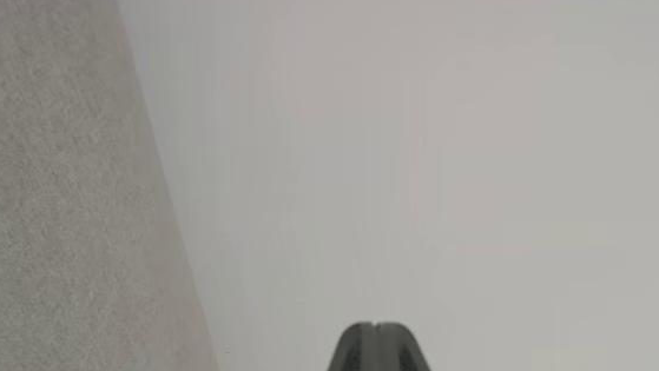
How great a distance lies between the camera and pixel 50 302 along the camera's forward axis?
26.0 centimetres

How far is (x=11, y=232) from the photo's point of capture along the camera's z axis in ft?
0.79

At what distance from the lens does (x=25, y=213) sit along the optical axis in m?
0.25

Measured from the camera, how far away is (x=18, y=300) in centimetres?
24.0
